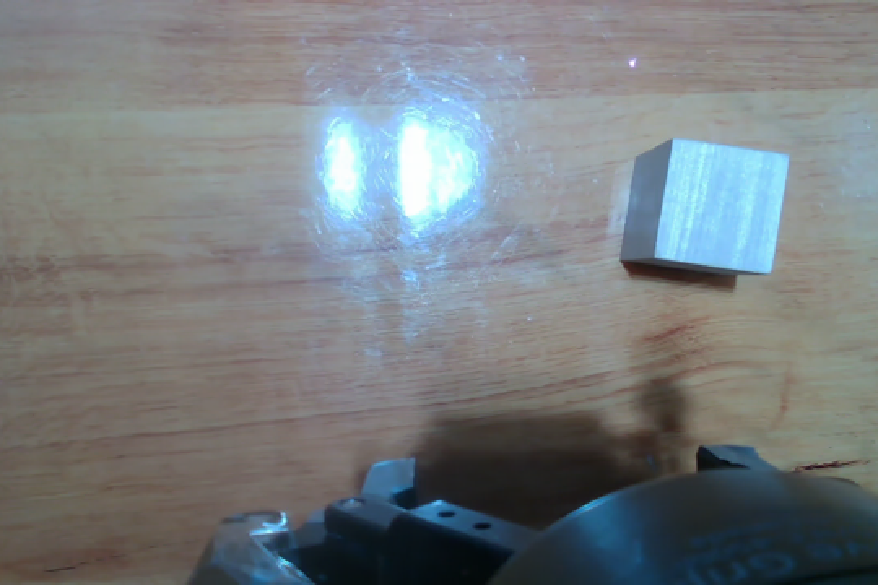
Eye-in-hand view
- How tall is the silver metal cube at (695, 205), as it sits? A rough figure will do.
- 6 cm
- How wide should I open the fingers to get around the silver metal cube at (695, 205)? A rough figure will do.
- 8 cm
